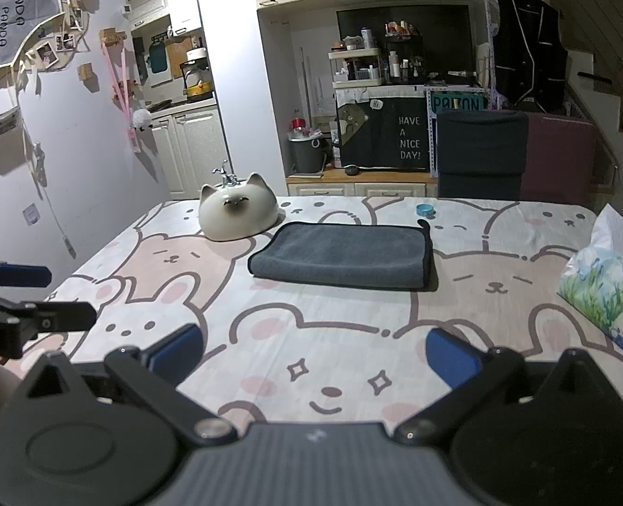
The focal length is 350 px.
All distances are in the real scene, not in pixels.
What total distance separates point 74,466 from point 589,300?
21.04 inches

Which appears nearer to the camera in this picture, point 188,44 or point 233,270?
point 233,270

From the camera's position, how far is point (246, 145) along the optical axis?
2.458m

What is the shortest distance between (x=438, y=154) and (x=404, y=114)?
967 mm

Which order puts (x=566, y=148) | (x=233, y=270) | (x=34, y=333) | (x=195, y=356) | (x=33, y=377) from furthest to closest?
(x=566, y=148)
(x=233, y=270)
(x=34, y=333)
(x=195, y=356)
(x=33, y=377)

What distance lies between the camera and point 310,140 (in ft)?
7.781

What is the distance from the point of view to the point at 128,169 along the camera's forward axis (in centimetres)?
121.1

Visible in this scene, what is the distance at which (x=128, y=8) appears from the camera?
3.328 ft

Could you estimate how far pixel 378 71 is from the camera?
2.028m

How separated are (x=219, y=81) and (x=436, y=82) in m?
1.518

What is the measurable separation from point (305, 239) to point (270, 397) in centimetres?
34.9

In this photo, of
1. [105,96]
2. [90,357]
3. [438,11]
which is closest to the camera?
[90,357]

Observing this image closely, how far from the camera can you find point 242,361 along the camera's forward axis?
43.8cm

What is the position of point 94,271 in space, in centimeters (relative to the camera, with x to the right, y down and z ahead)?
(-51.3, 4.5, 70.2)

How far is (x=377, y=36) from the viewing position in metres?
1.950

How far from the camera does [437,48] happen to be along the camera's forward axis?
2014mm

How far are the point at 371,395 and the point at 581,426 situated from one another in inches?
13.72

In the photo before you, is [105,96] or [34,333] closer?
[34,333]

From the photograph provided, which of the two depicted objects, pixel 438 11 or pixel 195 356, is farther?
pixel 438 11

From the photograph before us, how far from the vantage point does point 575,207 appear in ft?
2.090

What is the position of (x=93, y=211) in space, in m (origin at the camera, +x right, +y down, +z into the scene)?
(-0.791, -0.148, 1.071)

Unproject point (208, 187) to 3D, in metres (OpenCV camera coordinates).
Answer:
(-0.222, -0.140, 0.711)

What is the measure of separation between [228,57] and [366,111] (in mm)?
1038
